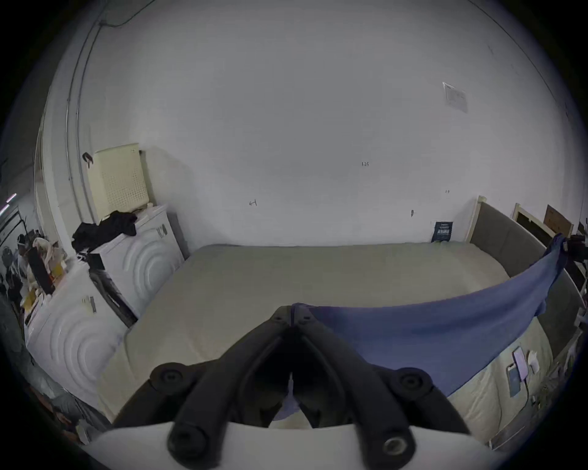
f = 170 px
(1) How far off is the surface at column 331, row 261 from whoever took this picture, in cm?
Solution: 87.8 cm.
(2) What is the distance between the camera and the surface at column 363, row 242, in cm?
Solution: 104.1 cm.
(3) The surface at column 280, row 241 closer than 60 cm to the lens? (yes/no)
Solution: No.
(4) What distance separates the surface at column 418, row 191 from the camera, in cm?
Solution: 84.9 cm.
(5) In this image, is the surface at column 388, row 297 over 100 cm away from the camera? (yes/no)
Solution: No.
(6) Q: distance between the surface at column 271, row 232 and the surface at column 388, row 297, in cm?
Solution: 75.1 cm.
